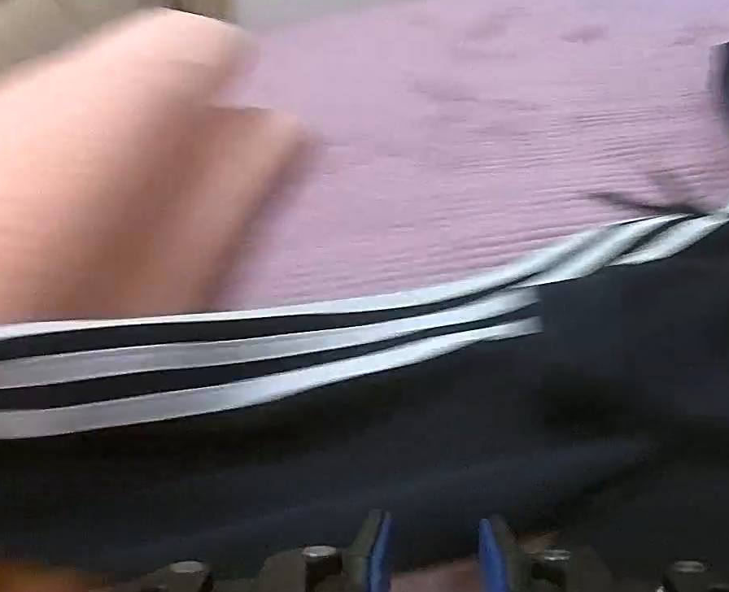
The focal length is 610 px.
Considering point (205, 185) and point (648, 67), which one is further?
point (648, 67)

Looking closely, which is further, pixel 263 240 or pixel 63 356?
pixel 263 240

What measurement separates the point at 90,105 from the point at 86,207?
0.105m

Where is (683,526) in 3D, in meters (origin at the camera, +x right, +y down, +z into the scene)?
(0.119, 0.085, 0.194)

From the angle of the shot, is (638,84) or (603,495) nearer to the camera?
(603,495)

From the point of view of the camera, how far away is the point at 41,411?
210mm

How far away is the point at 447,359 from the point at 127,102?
0.297 meters

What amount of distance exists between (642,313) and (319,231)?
0.262 meters

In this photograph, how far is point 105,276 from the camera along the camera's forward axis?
341mm

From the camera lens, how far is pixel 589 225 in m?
0.388

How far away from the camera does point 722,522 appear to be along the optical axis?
192mm

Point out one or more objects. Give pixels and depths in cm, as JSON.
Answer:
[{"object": "purple bedspread", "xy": [481, 104], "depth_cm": 60.2}]

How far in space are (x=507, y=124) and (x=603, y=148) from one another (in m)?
0.107

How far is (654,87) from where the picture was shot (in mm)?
555

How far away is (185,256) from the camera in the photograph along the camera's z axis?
0.406m

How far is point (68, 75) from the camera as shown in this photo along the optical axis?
44.6 centimetres

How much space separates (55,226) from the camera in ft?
1.012

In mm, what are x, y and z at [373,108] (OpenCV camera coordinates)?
(7, -211, 663)
